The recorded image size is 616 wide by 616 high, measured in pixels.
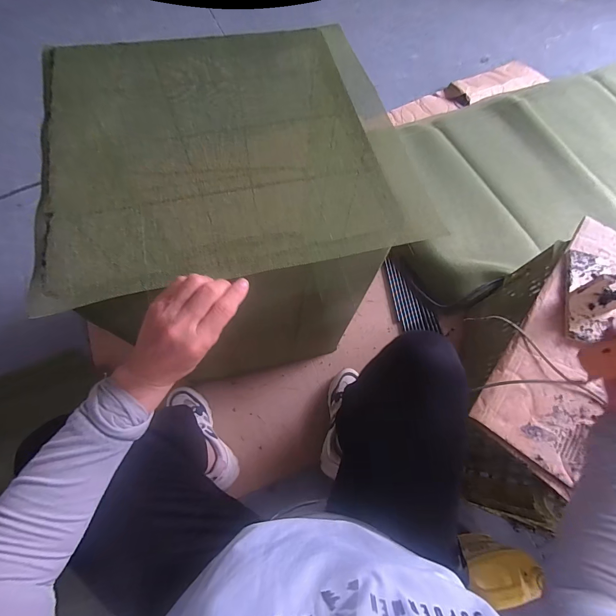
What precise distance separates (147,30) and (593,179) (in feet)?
6.08

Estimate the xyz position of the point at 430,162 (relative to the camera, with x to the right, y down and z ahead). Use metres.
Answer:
(0.421, -0.501, 1.104)

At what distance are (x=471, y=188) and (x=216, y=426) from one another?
106.8 cm

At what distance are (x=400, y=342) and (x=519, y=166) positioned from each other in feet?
3.37

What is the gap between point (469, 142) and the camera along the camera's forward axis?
1.16 meters

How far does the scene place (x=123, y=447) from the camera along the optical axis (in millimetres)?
311

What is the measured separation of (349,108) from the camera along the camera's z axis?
1.505 feet

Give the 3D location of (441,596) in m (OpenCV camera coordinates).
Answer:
(0.108, 0.233, 0.259)

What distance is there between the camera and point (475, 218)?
102.6cm

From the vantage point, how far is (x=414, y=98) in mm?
1325

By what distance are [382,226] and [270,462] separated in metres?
0.65

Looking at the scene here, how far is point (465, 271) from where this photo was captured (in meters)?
0.92

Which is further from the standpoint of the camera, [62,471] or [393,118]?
[393,118]

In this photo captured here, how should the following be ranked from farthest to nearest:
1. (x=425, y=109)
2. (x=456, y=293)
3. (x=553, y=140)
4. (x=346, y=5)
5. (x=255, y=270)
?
(x=346, y=5) → (x=425, y=109) → (x=553, y=140) → (x=456, y=293) → (x=255, y=270)

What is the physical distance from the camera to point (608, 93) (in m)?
1.30

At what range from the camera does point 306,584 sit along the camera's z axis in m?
0.26

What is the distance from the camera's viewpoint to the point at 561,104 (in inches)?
51.08

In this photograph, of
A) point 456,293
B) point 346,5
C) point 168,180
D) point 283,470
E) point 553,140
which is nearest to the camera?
point 168,180

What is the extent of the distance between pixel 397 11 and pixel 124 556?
2.12m

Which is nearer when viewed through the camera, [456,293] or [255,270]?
[255,270]

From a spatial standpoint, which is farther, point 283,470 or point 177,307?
point 283,470

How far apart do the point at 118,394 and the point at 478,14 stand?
2.31 m

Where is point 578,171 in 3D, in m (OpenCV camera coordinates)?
(0.947, -0.476, 1.125)
